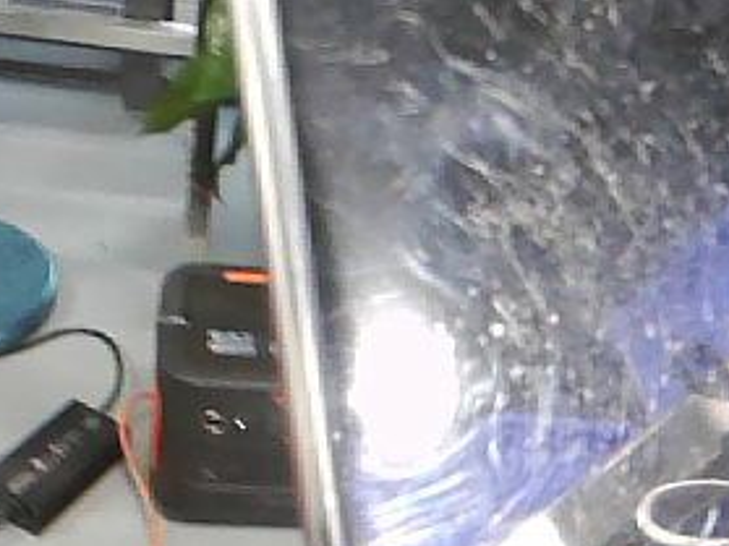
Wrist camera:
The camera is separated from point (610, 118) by 6.4 in.
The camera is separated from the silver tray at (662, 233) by 6.8 in.
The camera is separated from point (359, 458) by 5.6 in.
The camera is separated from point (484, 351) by 6.1 in.
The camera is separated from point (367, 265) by 5.6 in.
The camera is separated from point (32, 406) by 67.9 in.
